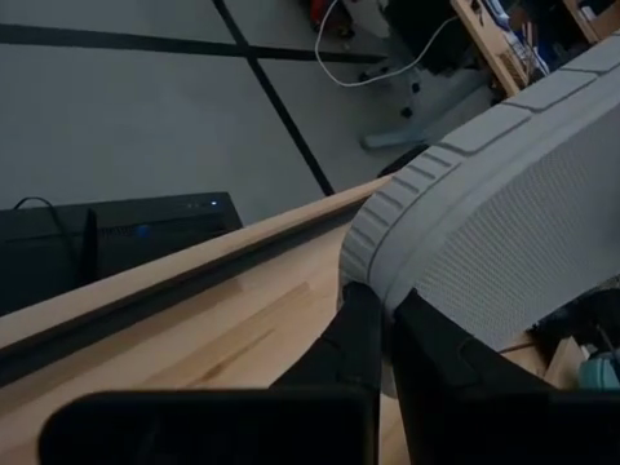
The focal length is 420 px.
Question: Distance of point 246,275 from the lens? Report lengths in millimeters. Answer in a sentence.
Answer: Looking through the camera, point 246,275 is about 418 mm away.

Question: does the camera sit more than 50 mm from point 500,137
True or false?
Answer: true

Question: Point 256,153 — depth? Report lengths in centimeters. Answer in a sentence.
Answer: In camera coordinates, point 256,153 has a depth of 174.1 cm.

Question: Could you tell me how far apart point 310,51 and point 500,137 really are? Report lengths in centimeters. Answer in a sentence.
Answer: From point 310,51 to point 500,137 it is 248.5 cm.

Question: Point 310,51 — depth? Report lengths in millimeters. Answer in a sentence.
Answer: The distance between the lens and point 310,51 is 2372 mm.

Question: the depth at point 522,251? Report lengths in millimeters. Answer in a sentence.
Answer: Point 522,251 lies at roughly 148 mm from the camera.

